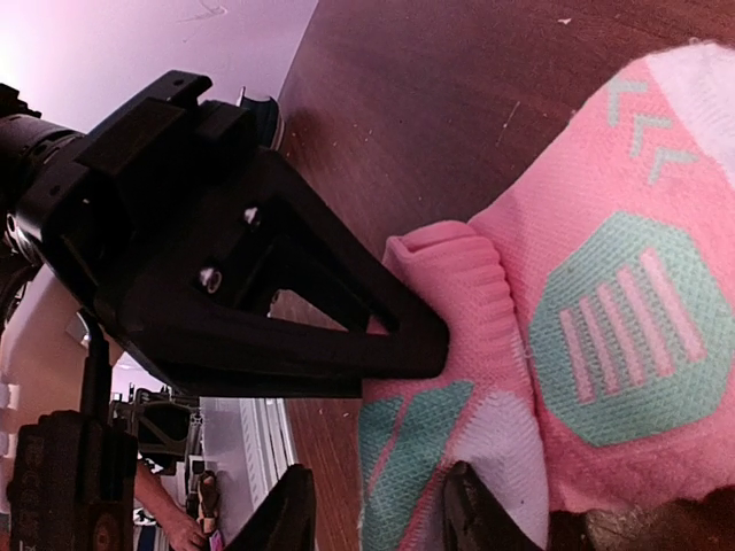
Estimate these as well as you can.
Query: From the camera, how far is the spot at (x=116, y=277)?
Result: About 3.0 inches
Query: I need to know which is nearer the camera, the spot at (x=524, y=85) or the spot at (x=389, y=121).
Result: The spot at (x=524, y=85)
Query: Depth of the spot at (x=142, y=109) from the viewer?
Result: About 3.1 inches
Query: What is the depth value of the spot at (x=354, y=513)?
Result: About 6.7 inches
